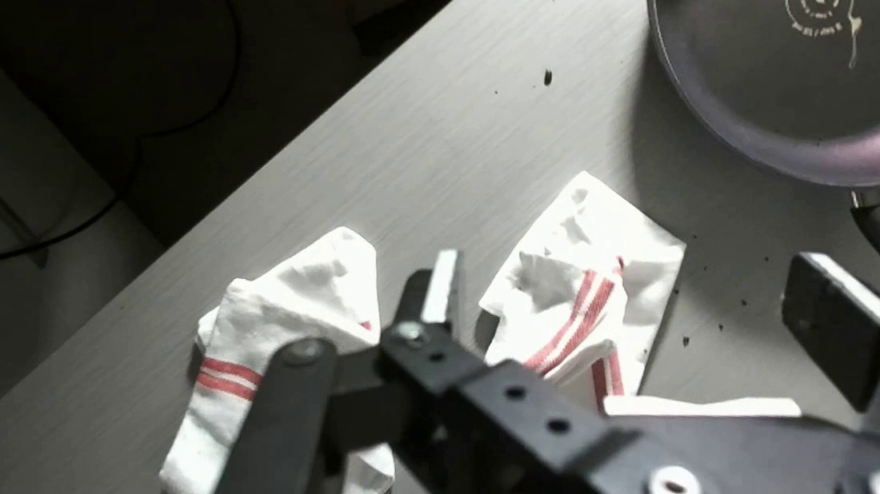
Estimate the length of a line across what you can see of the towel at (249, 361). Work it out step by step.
Actual size ≈ 22.0 cm
Endpoints: (182, 422), (374, 249)
Apparent size = √((374 - 182)² + (422 - 249)²) = 258 px
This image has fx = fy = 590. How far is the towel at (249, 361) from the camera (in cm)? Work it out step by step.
Depth = focal length · actual size / apparent size = 590 · 22.0 / 258 = 50.3 cm
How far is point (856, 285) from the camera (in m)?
0.14
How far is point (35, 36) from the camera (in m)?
1.42
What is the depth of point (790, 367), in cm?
49.9
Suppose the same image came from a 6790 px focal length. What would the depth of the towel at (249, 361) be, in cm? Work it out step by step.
Depth = focal length · actual size / apparent size = 6790 · 22.0 / 258 = 579.0 cm
